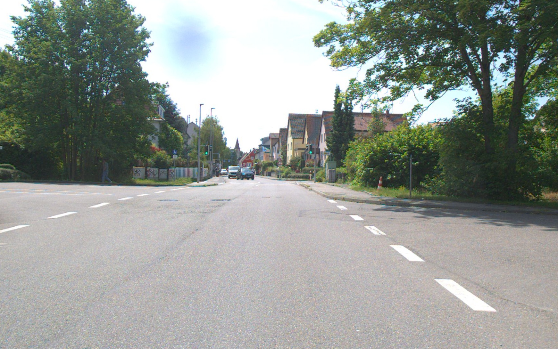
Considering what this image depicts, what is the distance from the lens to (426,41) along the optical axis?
21.0 meters

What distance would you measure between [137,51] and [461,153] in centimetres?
3217

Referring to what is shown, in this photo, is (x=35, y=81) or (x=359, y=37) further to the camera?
(x=35, y=81)

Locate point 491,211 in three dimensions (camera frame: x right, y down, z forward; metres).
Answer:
(6.86, 1.13, 18.00)

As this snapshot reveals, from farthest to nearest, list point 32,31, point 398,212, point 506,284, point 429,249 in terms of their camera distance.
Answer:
point 32,31 → point 398,212 → point 429,249 → point 506,284

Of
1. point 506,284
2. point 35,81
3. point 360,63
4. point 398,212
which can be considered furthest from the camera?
point 35,81

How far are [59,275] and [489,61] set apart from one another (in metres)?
18.9

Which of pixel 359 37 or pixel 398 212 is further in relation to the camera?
pixel 359 37

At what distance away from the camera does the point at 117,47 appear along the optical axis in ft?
135

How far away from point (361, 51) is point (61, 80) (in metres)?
24.3

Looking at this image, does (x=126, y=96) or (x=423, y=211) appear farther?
(x=126, y=96)

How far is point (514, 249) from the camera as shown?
10.0 metres

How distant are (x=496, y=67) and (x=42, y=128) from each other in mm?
29906

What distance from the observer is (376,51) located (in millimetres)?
23287

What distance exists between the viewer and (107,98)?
41.9m

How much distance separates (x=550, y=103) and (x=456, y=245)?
18.2m

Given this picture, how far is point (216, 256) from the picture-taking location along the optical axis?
8943 millimetres

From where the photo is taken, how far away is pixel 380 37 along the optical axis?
22.8m

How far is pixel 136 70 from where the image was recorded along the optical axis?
4216 cm

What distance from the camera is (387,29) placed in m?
20.0

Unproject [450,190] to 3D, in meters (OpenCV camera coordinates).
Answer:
(6.69, 0.60, 21.79)

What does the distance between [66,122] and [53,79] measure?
13.3 feet

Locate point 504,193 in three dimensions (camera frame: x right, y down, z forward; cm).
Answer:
(817, 65, 2012)
